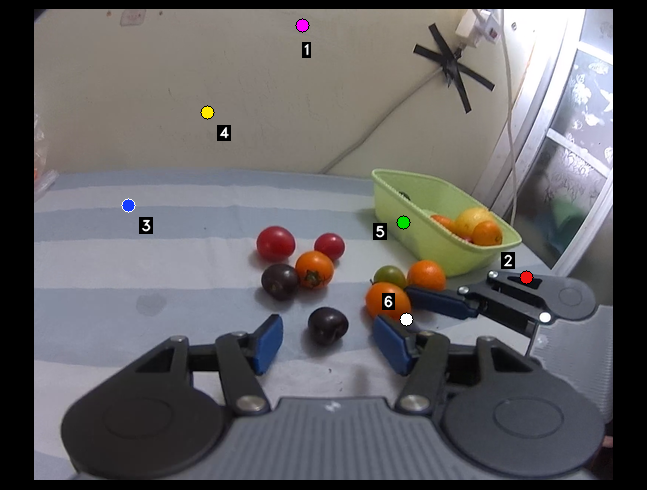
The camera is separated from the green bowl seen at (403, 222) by 0.29 m.
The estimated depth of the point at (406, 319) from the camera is 0.19 m.
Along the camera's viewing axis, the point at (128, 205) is 0.23 m out.
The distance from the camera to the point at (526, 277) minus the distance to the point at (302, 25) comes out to -0.13 m.
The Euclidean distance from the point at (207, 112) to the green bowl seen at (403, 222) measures 0.28 m.
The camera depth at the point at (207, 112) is 0.31 m.
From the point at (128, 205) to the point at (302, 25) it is 0.30 m.
